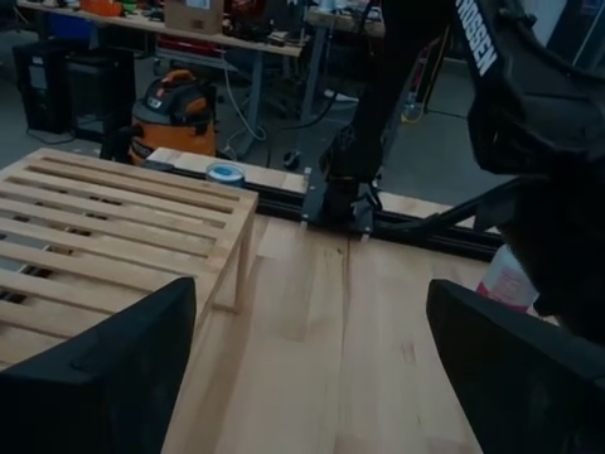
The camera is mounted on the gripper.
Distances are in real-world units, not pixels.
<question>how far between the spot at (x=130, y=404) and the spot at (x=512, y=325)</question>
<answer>I'd say 71 mm.</answer>
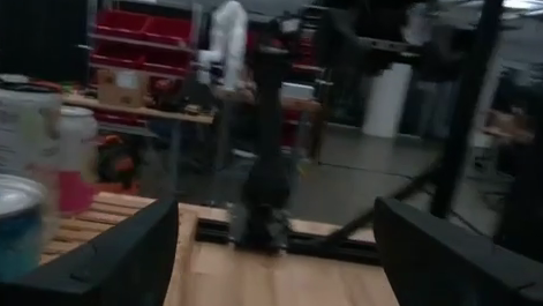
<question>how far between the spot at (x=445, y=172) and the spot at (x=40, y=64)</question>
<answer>I'd say 4392 mm.</answer>
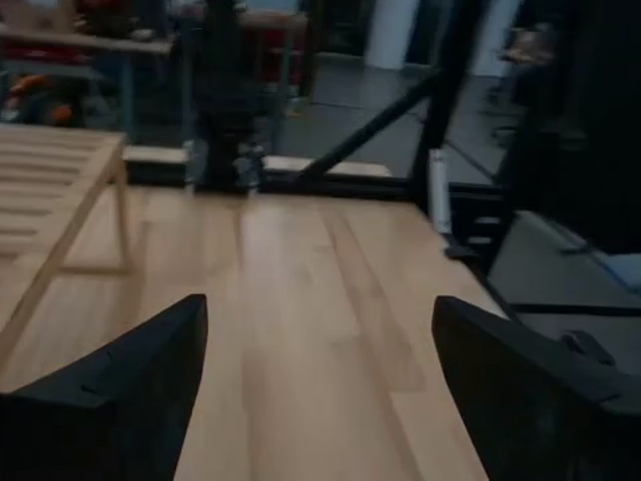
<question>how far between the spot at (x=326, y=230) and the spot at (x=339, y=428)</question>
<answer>I'd say 356 mm.</answer>
